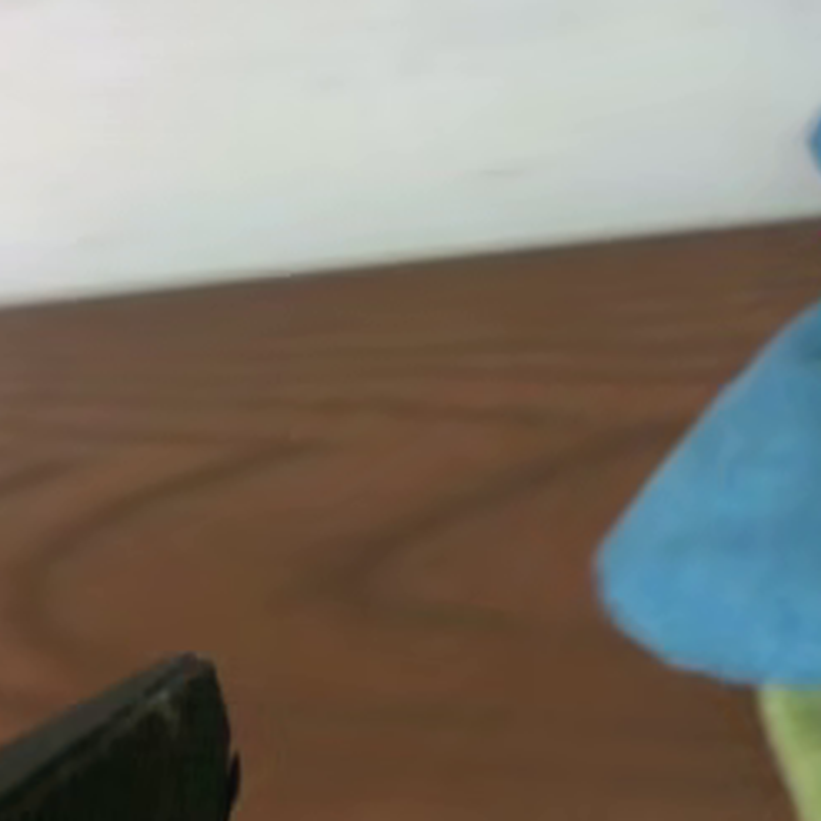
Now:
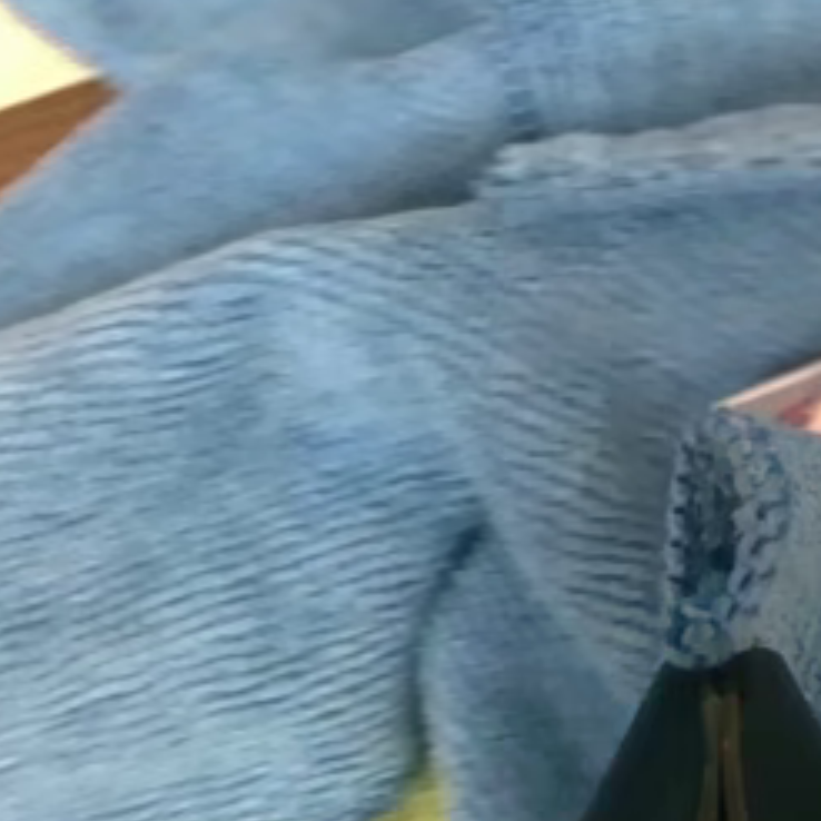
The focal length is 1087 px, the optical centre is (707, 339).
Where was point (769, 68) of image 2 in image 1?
out of view
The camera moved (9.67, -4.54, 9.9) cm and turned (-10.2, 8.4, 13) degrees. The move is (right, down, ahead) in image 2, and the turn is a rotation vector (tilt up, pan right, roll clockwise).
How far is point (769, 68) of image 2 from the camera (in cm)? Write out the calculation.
Match in image 1: out of view, so can't triangulate
Depth by eye ≈ 15.1 cm
